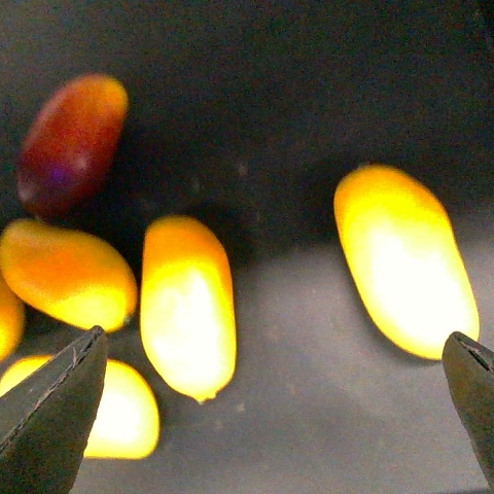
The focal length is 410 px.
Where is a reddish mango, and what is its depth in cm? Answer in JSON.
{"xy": [71, 128], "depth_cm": 29.9}
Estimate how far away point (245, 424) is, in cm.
26.0
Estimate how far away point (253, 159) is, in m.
0.303
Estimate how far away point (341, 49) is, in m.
0.307
